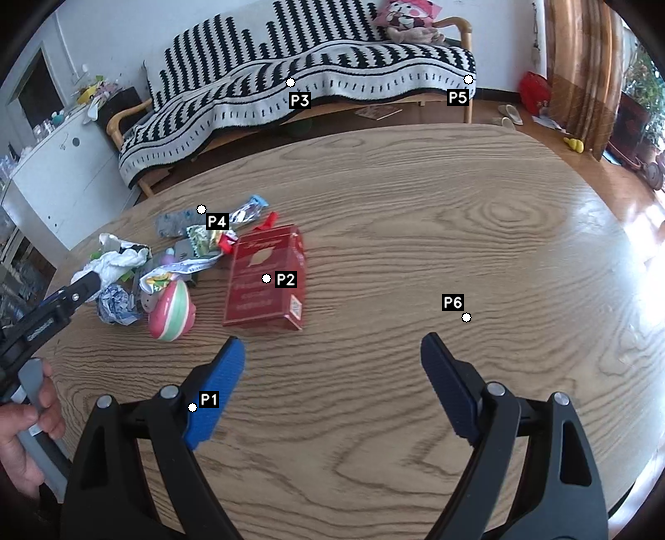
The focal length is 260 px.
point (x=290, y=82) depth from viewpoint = 28.2 inches.
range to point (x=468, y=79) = 26.7 inches.
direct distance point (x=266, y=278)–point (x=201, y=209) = 5.0 inches.
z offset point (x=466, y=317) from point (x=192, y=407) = 3.8 inches.
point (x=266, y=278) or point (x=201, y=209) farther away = Point (x=201, y=209).
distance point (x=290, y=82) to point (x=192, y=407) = 38.5 inches.
